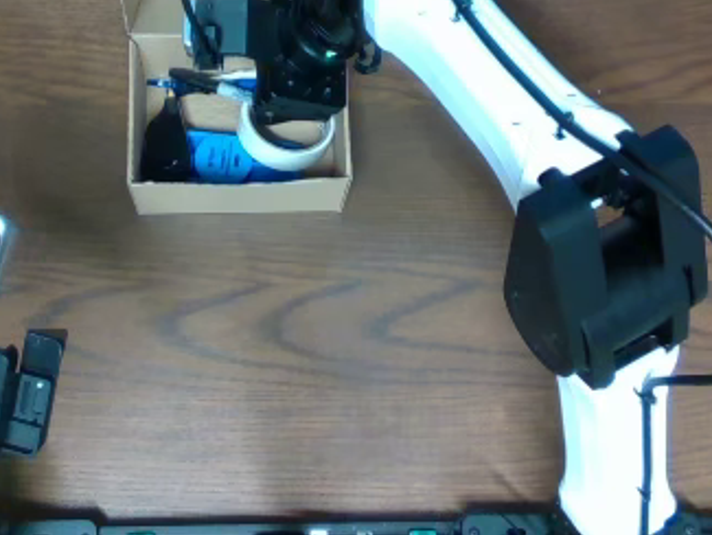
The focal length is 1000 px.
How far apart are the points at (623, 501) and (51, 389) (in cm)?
37.0
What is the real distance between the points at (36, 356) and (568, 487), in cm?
37.7
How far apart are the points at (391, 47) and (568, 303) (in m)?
0.196
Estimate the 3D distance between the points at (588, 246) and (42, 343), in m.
0.290
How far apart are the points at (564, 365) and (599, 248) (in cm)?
7.7
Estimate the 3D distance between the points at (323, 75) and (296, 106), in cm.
3.3
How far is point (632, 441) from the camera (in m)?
0.602
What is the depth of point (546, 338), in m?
0.545
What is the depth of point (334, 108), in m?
0.775
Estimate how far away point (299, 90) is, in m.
0.768
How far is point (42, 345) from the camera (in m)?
0.545
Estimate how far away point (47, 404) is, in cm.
54.7
